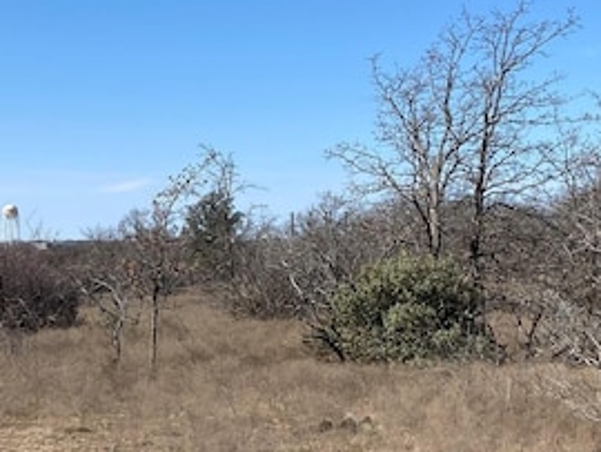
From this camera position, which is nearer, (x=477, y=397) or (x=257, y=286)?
(x=477, y=397)

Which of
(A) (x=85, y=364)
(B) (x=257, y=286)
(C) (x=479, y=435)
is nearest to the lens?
(C) (x=479, y=435)

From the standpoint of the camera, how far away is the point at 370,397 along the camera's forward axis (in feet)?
38.1

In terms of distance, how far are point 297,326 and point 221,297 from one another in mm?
5084

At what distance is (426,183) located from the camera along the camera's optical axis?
17.0 metres

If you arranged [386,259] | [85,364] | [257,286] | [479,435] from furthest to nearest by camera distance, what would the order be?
1. [257,286]
2. [386,259]
3. [85,364]
4. [479,435]

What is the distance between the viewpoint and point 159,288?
50.1ft

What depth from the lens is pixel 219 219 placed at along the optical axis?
26.5 metres

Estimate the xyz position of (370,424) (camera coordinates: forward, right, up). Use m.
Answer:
(10.20, 0.72, -2.12)

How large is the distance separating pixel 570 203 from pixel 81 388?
21.8 ft

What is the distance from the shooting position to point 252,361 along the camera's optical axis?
595 inches

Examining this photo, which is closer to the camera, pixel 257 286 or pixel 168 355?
pixel 168 355

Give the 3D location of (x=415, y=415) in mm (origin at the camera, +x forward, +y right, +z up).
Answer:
(10371, 1196, -2041)

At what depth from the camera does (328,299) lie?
54.0 feet

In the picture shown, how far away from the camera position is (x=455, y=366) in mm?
13352

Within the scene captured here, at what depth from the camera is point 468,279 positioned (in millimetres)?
15634

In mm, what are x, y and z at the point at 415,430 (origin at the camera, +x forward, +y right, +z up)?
(9805, 1131, -2088)

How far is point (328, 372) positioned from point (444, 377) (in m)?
1.59

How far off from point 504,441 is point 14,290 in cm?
1272

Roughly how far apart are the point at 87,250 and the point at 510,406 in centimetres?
1438

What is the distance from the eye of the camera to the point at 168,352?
610 inches

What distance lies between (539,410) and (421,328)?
4.50m

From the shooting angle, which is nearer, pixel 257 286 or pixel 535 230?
pixel 535 230
